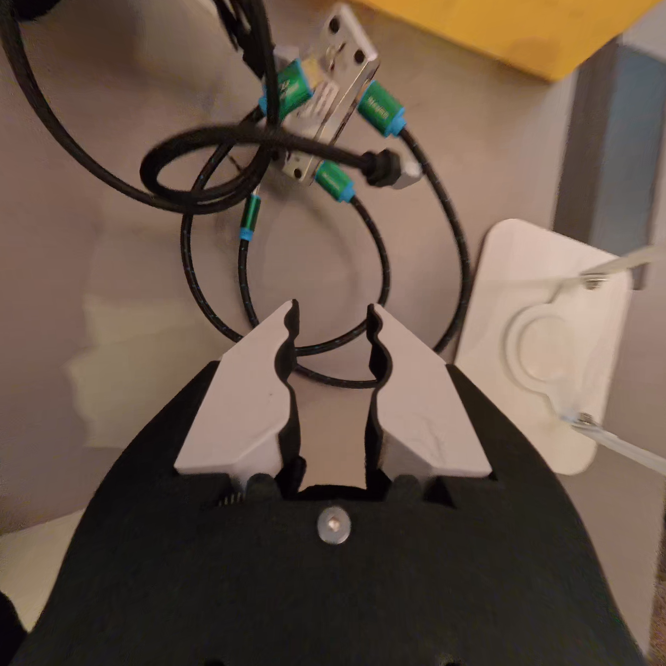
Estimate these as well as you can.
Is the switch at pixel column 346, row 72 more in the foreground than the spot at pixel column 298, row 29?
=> Yes.
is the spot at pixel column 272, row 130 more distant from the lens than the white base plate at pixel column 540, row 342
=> No.
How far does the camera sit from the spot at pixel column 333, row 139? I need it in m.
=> Close to 0.182 m.
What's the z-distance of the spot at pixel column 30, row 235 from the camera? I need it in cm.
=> 21.5 cm, roughly.
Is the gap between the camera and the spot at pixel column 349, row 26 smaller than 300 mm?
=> Yes.
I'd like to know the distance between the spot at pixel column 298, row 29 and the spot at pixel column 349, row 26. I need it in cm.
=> About 15.2 cm.
